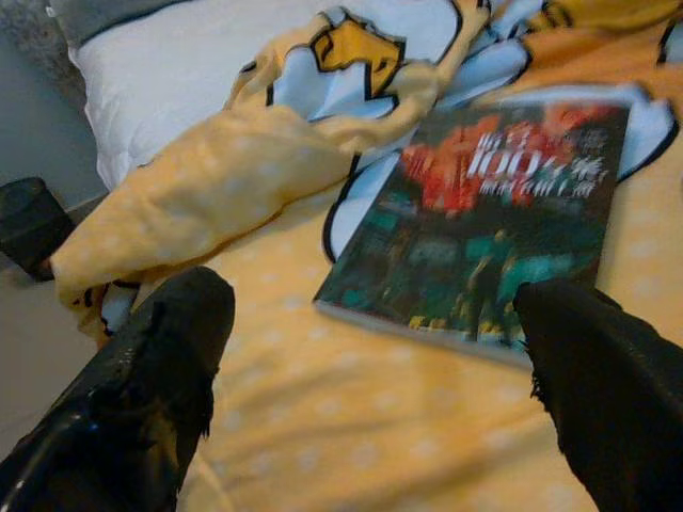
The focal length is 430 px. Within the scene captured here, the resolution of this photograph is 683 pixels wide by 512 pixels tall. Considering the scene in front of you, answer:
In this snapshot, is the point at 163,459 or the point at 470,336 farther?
the point at 470,336

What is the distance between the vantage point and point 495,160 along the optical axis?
28.2 centimetres

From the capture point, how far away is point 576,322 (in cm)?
7.9

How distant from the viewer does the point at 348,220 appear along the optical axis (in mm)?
296

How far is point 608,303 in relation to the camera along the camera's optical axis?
8.1 cm

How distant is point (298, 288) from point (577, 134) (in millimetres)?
201

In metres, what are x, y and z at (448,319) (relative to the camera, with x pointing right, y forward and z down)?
(0.054, 0.214, 0.032)

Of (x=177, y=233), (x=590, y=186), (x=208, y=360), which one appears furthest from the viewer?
(x=177, y=233)

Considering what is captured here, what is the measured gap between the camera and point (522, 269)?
0.218 meters

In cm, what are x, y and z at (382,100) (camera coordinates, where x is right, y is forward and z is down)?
(3.6, 35.6, -12.8)

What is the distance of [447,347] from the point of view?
0.675 ft

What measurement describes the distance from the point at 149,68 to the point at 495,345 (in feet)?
2.593

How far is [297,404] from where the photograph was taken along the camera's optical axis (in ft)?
0.704

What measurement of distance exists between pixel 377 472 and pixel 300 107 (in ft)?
0.884

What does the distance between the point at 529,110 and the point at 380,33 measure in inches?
6.54

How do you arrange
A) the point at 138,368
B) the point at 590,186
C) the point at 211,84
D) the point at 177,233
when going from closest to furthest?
the point at 138,368 < the point at 590,186 < the point at 177,233 < the point at 211,84

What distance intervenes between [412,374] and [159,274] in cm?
22.5

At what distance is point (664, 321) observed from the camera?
7.28 inches

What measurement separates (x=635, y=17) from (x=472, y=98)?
167 mm

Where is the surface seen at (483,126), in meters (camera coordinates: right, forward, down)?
(0.104, 0.309, -0.092)

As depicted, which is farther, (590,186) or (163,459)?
(590,186)

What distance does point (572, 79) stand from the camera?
13.68 inches

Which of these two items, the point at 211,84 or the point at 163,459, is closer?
the point at 163,459
